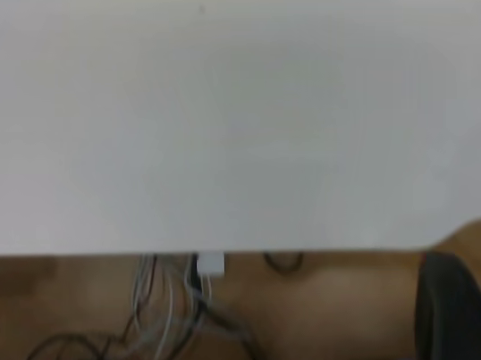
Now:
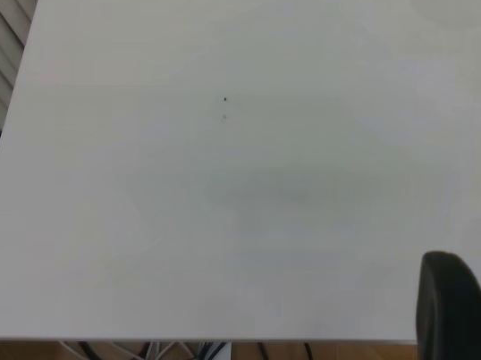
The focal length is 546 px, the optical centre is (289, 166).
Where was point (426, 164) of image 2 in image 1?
[424, 64]
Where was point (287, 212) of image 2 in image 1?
[275, 120]
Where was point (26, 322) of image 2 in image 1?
[12, 239]
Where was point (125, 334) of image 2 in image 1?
[115, 248]
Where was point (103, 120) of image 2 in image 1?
[68, 18]
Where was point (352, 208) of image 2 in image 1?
[344, 114]
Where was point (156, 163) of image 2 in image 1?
[132, 68]
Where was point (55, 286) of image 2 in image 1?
[38, 202]
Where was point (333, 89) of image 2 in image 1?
out of view
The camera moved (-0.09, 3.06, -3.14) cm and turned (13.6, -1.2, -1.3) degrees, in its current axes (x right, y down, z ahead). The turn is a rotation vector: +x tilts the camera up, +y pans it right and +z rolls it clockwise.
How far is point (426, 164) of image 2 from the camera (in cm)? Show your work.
Same point in image 1: (424, 64)
Lens distortion: small
With the camera's turn undone = (424, 64) rotated by (-13.6, 1.2, 1.3) degrees = (435, 198)
Shift in y = 198 − 164 = 34 px
Pixels from centre = 198 − 166 = 32 px
Depth = (focal length × move down − pixels from centre × move ahead) / shift = (546 × 3.06 − 32 × (-3.14)) / 34 = (1670.76 − (-100.48)) / 34 = 1771.24 / 34 = 52.1 cm
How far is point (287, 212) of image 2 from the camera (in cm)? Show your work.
Same point in image 1: (275, 120)
Lens distortion: small
With the camera's turn undone = (275, 120) rotated by (-13.6, 1.2, 1.3) degrees = (286, 250)
Shift in y = 250 − 212 = 38 px
Pixels from centre = 250 − 166 = 84 px
Depth = (focal length × move down − pixels from centre × move ahead) / shift = (546 × 3.06 − 84 × (-3.14)) / 38 = (1670.76 − (-263.76)) / 38 = 1934.52 / 38 = 50.9 cm
